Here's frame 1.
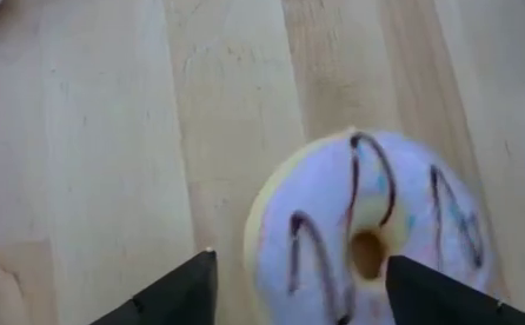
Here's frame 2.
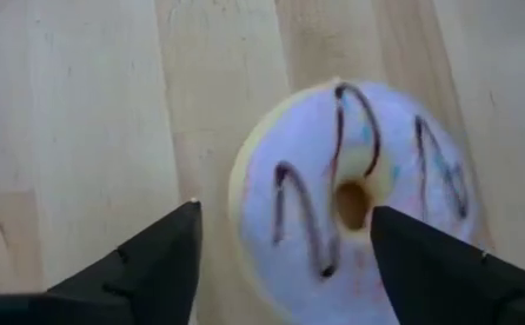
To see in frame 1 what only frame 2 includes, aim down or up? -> down
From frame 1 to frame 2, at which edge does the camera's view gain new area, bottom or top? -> bottom
